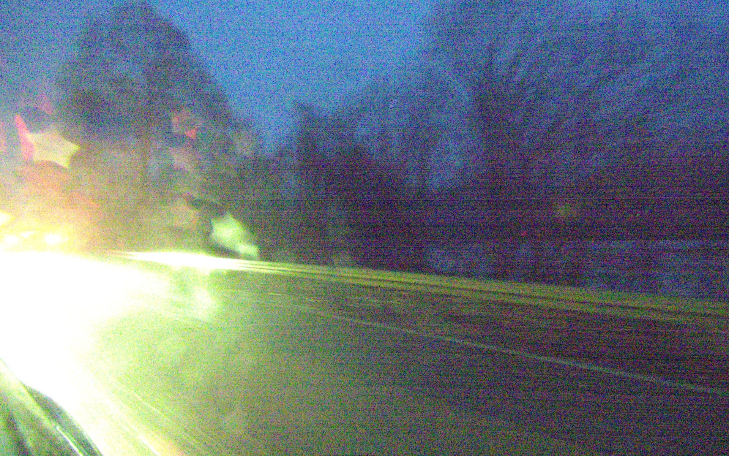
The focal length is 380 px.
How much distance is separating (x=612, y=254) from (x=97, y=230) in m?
42.7

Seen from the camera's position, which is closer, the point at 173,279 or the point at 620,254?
the point at 173,279

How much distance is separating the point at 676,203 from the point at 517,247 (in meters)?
10.7

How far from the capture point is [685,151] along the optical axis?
21409mm

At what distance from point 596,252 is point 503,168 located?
413 inches

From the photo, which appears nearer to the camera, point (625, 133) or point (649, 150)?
point (649, 150)

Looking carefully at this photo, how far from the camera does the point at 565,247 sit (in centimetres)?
2454

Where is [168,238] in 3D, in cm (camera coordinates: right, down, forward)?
(-3597, 221, 7165)

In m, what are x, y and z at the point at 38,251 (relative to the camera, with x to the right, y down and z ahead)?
(-15.87, 1.17, 18.73)

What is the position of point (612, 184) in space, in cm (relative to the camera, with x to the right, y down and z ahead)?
(1408, -230, 2106)

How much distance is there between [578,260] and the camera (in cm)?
2465

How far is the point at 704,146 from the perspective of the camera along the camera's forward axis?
22.2m

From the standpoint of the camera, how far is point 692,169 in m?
20.8

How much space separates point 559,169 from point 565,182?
9.92ft

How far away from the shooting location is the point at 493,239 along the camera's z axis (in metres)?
32.1

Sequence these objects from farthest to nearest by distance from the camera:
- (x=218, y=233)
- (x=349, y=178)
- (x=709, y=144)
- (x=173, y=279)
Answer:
(x=218, y=233) → (x=349, y=178) → (x=709, y=144) → (x=173, y=279)

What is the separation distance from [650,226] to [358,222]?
2811cm

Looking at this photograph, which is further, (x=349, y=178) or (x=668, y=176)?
(x=349, y=178)

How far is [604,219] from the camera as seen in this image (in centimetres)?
2434

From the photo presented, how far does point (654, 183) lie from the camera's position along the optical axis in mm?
22537

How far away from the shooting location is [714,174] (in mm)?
21999

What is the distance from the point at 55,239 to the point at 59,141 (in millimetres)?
20476

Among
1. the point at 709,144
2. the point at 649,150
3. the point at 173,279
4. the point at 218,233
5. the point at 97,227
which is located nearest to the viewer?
the point at 173,279
